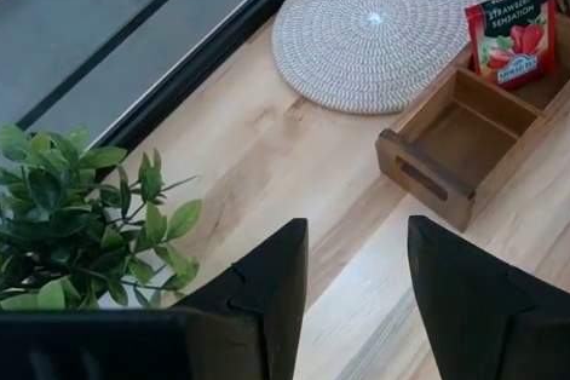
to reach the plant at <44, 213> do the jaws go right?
No.

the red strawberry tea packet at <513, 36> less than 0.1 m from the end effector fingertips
No.

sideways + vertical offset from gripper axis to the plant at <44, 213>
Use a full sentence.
To center the plant at <44, 213> on the tool axis, the gripper moves 161 mm left and 39 mm down.

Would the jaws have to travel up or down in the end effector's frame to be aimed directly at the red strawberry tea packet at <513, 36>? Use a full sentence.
In the gripper's frame, the vertical direction toward the red strawberry tea packet at <513, 36> is up.

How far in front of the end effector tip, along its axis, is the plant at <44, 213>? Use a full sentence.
In the gripper's forward direction, the gap from the tips to the plant at <44, 213> measures 91 mm.

